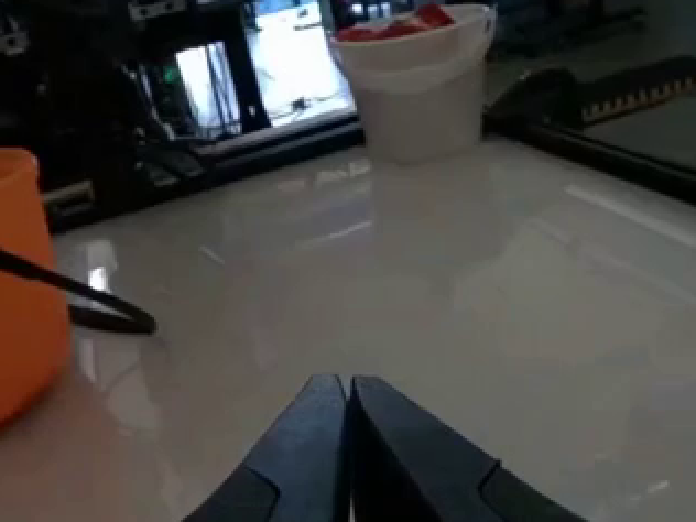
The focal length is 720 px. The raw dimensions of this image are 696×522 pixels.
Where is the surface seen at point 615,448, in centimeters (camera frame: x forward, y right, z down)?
(30.4, 11.0, 7.8)

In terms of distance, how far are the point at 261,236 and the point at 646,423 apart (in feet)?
1.128

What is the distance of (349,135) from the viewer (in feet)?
2.515

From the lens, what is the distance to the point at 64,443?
1.200 feet

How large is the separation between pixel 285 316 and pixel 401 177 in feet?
0.802

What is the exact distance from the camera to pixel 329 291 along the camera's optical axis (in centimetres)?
47.5

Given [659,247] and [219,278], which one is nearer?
[659,247]

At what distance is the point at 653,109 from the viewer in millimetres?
3418

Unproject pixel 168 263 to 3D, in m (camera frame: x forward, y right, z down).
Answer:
(0.568, -0.145, 0.002)

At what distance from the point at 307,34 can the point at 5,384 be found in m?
5.104

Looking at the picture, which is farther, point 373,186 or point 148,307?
point 373,186

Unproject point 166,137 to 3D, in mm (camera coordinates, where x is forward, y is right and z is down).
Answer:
(743, -192, -129)

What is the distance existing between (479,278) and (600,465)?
0.580 ft

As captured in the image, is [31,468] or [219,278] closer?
[31,468]

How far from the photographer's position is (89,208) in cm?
70.4

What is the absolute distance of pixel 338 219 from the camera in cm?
58.7

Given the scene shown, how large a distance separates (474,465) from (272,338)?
0.363m

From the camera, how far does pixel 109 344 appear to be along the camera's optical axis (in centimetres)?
46.0

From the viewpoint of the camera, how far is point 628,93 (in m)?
3.628

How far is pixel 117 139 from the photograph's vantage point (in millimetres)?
684

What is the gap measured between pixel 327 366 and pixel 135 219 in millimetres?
361

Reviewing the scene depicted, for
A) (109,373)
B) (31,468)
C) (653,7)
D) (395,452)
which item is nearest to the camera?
(395,452)

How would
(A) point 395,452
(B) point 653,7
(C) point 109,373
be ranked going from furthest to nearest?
(B) point 653,7, (C) point 109,373, (A) point 395,452
